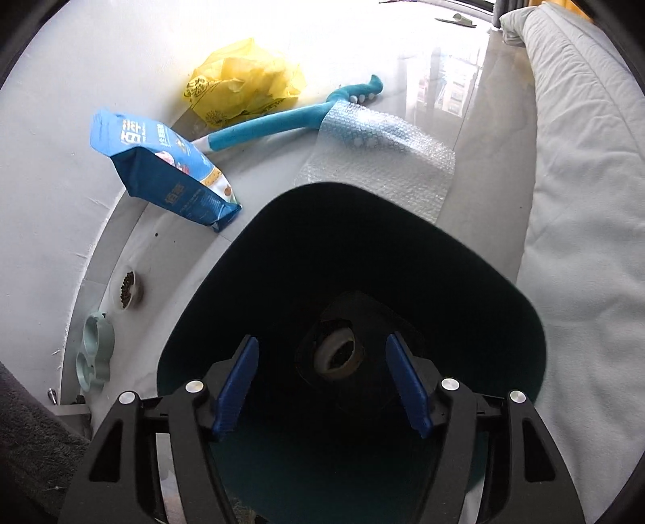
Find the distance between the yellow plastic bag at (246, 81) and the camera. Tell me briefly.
Approximately 46.6 cm.
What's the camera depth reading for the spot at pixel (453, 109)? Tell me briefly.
Approximately 47.9 cm.
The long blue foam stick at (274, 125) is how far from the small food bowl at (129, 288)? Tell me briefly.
The distance is about 56.8 cm.
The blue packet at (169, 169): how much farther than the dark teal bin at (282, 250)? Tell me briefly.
The blue packet at (169, 169) is farther by 12.9 cm.
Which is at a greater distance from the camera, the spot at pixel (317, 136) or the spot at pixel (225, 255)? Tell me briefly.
My answer is the spot at pixel (317, 136).
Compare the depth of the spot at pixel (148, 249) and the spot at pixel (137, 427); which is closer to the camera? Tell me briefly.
That would be the spot at pixel (137, 427).
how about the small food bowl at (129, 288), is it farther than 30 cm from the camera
Yes
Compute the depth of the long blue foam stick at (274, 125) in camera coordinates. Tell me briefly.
The camera is 49.8 cm from the long blue foam stick at (274, 125).
